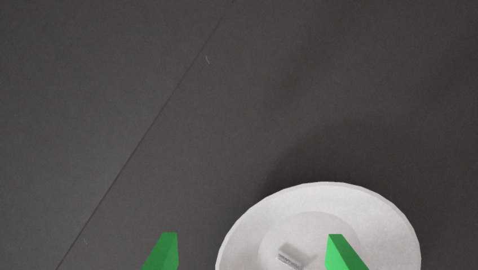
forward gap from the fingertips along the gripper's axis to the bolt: 38 mm
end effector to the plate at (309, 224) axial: 45 mm
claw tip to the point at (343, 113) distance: 119 mm
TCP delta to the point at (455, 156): right by 168 mm, then up by 43 mm, then forward by 52 mm
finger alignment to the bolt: right by 35 mm, then down by 49 mm
